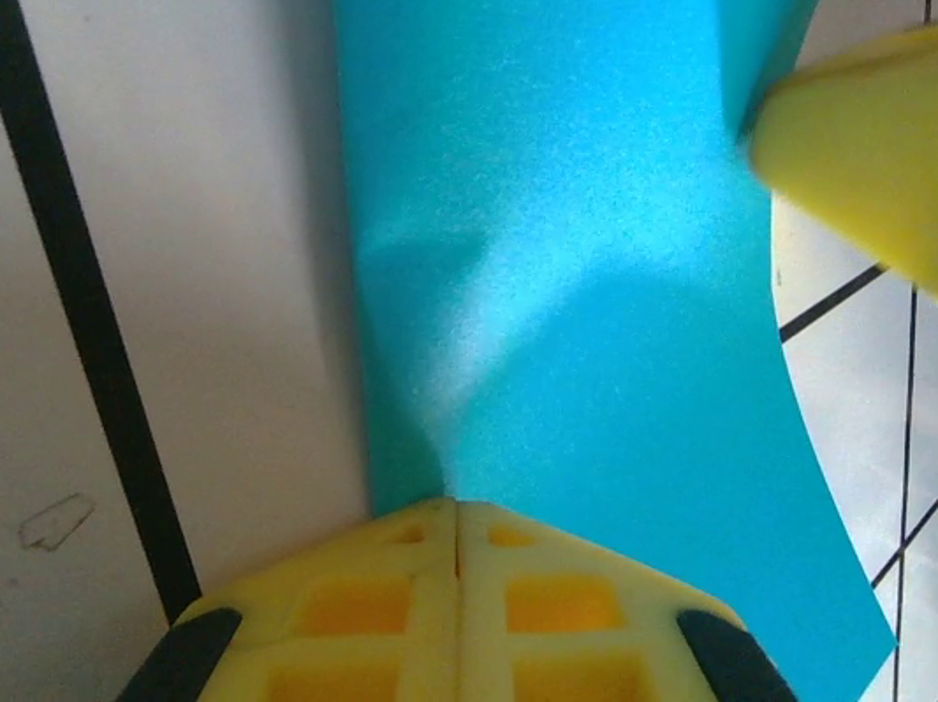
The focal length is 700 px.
Please tell me how far I should go up or down in the gripper's frame to center on the thin teal-blue paper sheet at <567, 29>. [mm]
62 mm up.
Is the gripper currently to the right of the thin teal-blue paper sheet at <567, 29>, so that it must move left? Answer yes or no.
No.
how much further forward from fingertips to the thin teal-blue paper sheet at <567, 29>
[mm]
28 mm.
